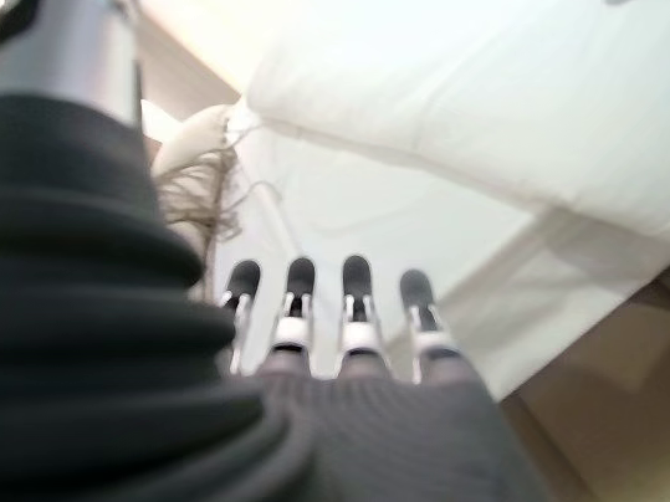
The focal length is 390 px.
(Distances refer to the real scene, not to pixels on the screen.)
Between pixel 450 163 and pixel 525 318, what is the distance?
20.3 centimetres

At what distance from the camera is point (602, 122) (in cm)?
35.5

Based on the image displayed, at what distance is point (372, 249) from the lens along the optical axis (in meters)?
0.550

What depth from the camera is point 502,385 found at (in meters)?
0.508

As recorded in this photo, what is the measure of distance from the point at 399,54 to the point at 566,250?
0.340 metres

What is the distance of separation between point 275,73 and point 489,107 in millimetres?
573

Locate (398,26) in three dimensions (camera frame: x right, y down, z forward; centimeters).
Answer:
(9.7, -34.6, 58.2)

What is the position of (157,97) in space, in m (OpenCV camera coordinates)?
(-1.221, -1.060, 2.566)

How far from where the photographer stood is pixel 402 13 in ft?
1.951

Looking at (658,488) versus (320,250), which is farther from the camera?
(320,250)

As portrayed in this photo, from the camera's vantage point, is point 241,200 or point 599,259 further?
point 241,200

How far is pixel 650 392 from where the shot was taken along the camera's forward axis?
42.8 centimetres

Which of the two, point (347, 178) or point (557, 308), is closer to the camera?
point (557, 308)

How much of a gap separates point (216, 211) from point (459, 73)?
2.477ft

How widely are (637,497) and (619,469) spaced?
2.4 cm

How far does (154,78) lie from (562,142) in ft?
9.170

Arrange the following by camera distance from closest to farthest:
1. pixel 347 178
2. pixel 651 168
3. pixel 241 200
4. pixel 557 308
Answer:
1. pixel 651 168
2. pixel 557 308
3. pixel 347 178
4. pixel 241 200

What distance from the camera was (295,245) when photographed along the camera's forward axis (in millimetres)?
687

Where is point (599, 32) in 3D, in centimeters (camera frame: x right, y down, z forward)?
(24.4, -20.3, 36.6)

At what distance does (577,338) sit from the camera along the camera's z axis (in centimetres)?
48.0

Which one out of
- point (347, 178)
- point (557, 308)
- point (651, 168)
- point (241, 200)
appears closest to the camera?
point (651, 168)

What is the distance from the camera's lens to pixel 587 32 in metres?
0.373

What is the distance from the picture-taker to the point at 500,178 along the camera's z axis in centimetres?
44.2
